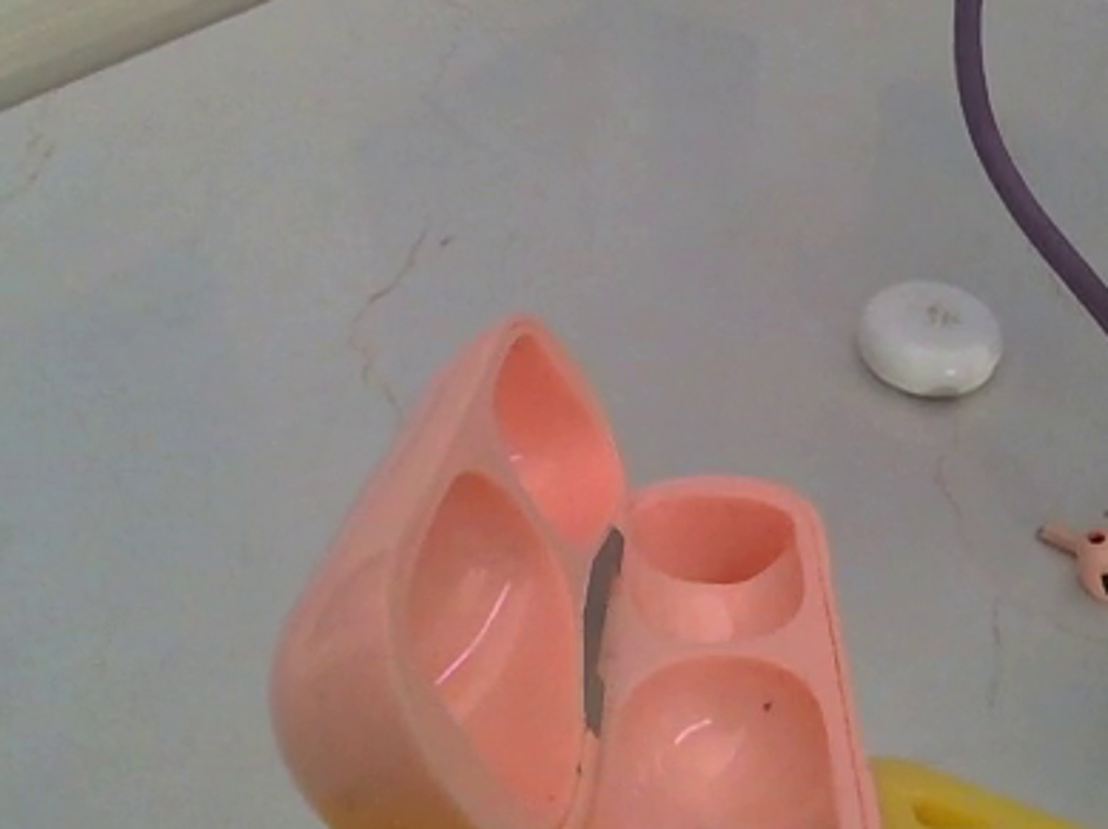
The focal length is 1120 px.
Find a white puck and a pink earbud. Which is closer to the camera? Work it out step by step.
White puck: pixel (927, 337), depth: about 37.8 cm
Pink earbud: pixel (1106, 562), depth: about 31.6 cm
Comparison: 31.6 < 37.8
Closer: pink earbud
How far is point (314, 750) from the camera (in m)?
0.062
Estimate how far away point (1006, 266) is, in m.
0.443
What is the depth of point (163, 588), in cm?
31.1
